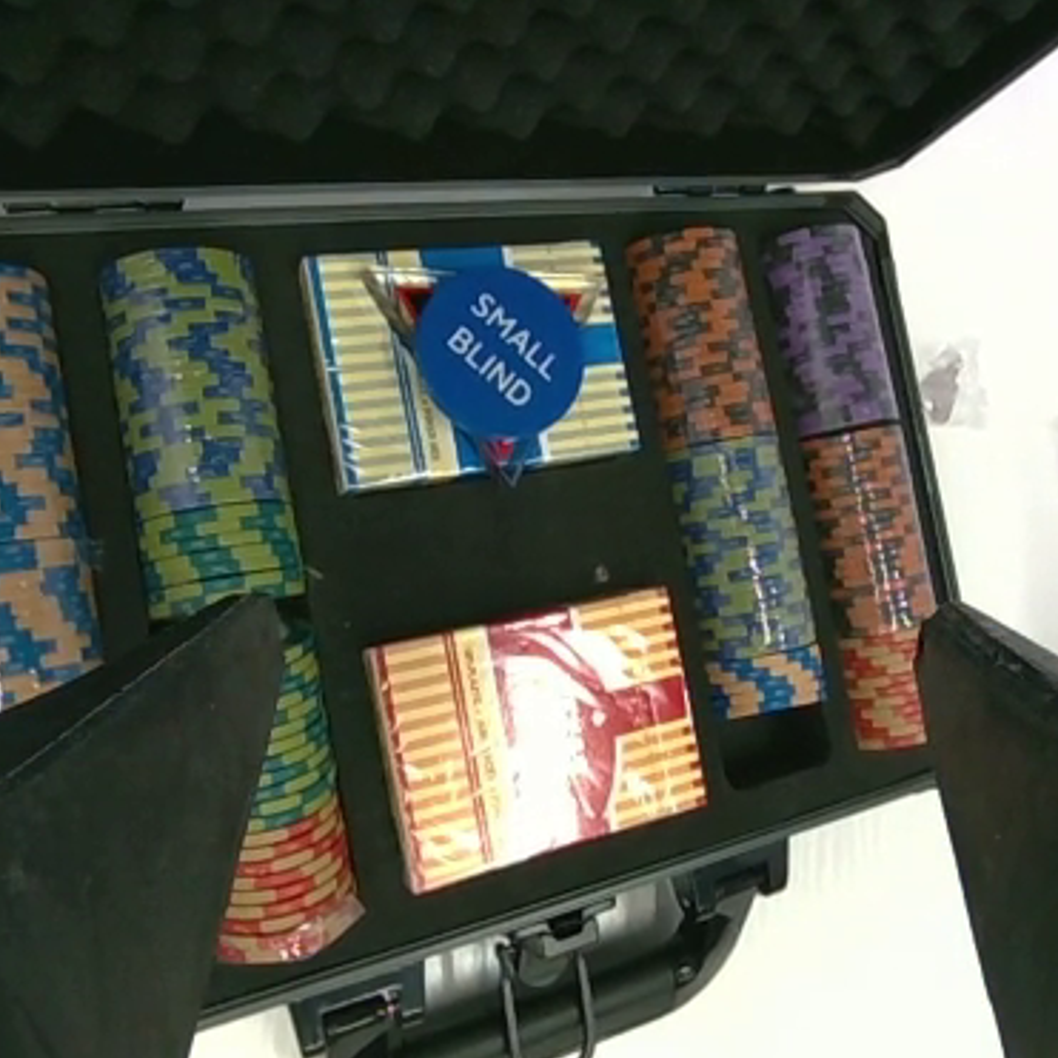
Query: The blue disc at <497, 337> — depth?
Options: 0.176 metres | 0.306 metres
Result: 0.306 metres
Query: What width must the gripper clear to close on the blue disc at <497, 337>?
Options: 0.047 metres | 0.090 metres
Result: 0.047 metres
